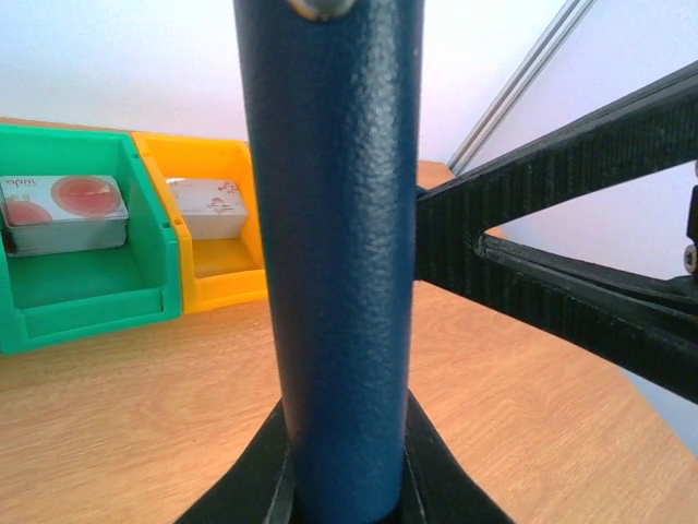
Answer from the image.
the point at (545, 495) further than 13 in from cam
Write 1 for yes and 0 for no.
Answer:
1
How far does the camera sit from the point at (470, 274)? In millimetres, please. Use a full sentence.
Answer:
In camera coordinates, the point at (470, 274) has a depth of 83 mm.
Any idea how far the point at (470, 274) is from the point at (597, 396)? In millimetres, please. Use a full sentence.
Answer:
In the real scene, the point at (470, 274) and the point at (597, 396) are separated by 624 mm, point to point.
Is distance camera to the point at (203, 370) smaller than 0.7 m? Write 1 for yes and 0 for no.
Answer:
1
